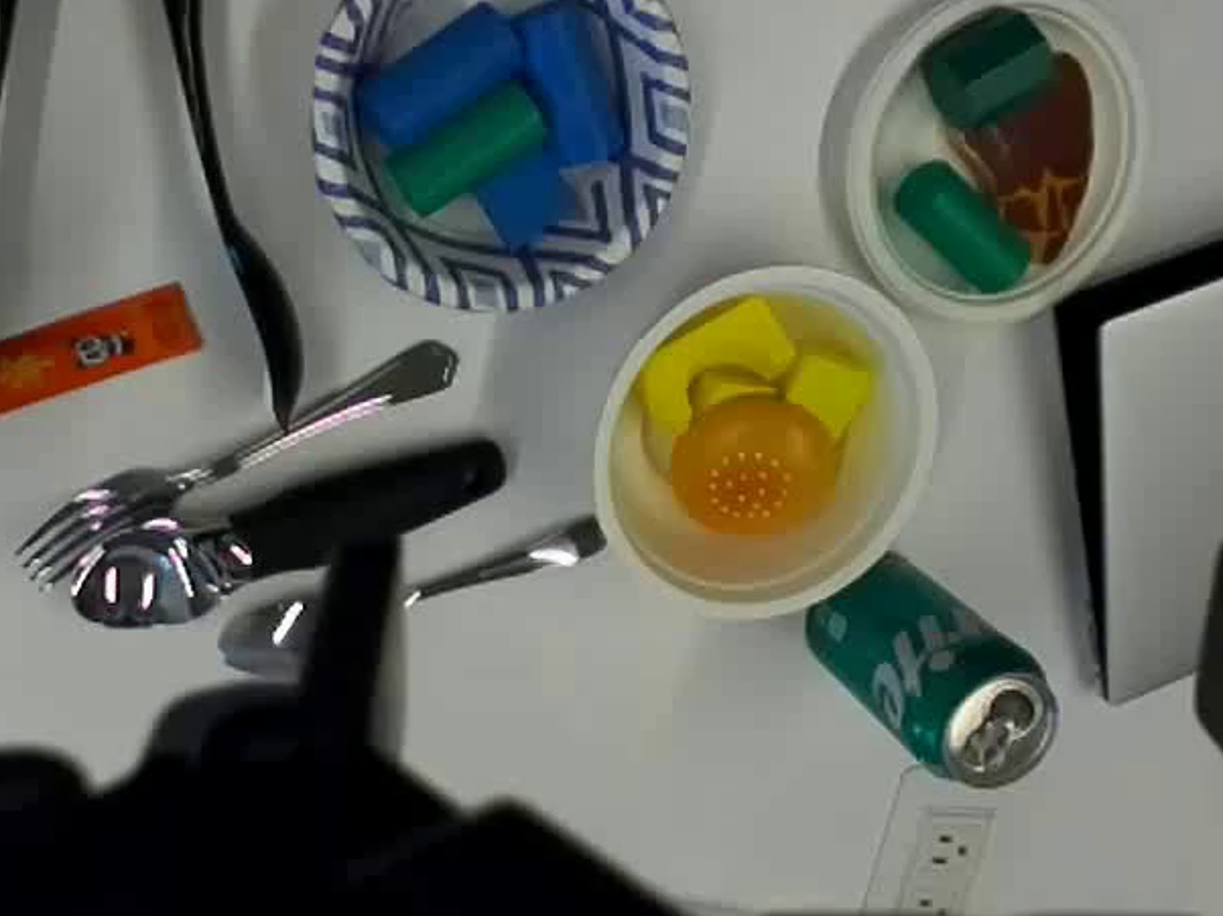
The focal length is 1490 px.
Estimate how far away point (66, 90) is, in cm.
55.3
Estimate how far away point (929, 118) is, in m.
0.654
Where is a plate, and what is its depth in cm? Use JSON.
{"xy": [864, 175], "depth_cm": 64.3}
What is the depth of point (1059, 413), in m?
0.725
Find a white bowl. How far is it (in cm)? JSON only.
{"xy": [915, 423], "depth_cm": 64.0}
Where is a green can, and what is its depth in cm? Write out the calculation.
Pixel: (937, 677)
Edge pixels: (852, 583), (1032, 771)
Size in pixels = sqrt((1032 - 852)**2 + (771 - 583)**2) = 260 px
Real size ~ 11.2 cm
Distance = focal length * real size / size in pixels = 1490 * 11.2 / 260 = 64.2 cm
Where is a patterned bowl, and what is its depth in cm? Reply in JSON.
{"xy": [663, 78], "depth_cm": 58.3}
